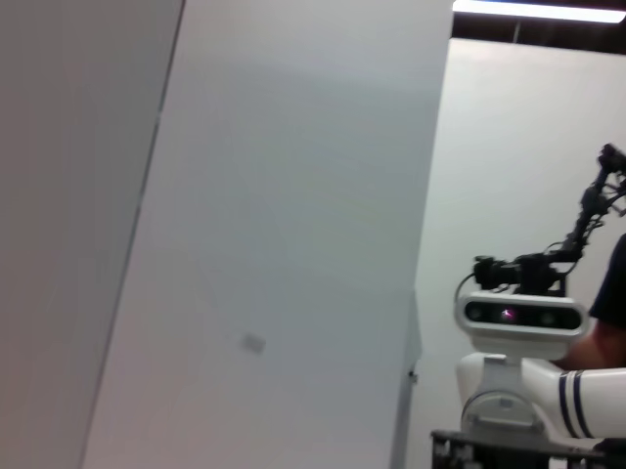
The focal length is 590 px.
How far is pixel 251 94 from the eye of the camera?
838 mm

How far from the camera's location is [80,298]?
72.1 centimetres

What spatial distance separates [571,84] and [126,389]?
278.9cm

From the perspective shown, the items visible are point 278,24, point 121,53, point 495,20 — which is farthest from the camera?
point 495,20

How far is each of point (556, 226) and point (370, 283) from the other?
90.11 inches

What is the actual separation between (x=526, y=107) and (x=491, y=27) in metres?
1.230

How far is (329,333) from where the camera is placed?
777 mm

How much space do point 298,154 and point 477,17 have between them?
11.642 feet

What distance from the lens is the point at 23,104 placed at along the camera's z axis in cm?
57.8

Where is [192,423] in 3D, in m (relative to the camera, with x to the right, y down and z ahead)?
(-0.148, 0.242, 0.777)

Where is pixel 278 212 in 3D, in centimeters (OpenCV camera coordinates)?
(-3.8, -3.4, 80.8)

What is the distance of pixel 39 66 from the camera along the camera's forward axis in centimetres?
59.1

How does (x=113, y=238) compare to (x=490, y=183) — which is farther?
(x=490, y=183)

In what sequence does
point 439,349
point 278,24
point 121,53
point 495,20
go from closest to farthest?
point 121,53 → point 278,24 → point 439,349 → point 495,20

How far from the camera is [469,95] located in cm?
294.5

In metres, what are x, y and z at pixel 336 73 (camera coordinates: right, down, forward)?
(0.042, -0.228, 0.832)

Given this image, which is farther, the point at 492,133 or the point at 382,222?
the point at 492,133

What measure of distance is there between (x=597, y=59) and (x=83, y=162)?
292.3 centimetres

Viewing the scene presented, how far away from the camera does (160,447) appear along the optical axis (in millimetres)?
777

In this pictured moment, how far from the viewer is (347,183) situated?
807 mm

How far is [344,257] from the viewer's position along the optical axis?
0.791m

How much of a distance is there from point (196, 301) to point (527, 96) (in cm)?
257.1

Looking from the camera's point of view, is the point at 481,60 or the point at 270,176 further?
the point at 481,60
